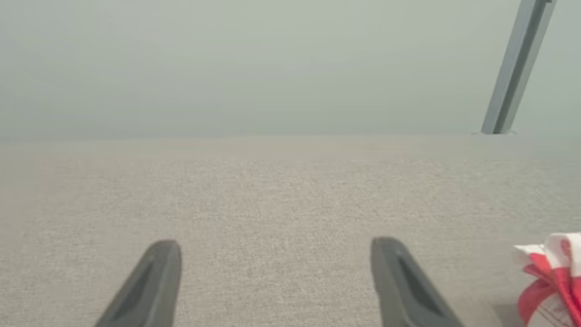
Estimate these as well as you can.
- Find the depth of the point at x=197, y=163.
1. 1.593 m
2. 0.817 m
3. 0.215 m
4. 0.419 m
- 4
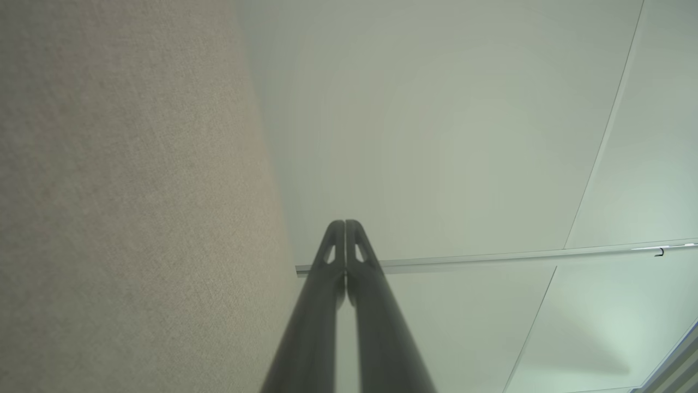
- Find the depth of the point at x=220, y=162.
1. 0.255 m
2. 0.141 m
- 1
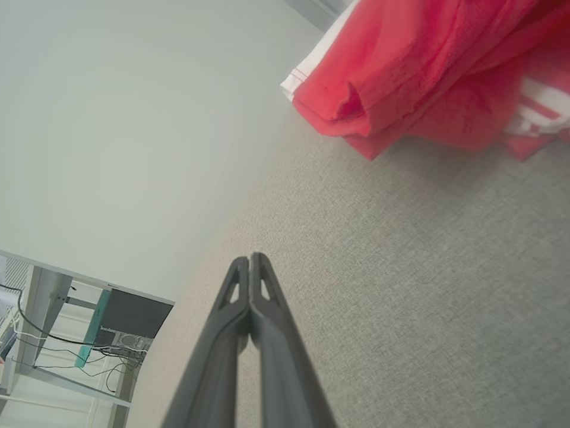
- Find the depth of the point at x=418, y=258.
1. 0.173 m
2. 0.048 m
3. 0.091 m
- 1
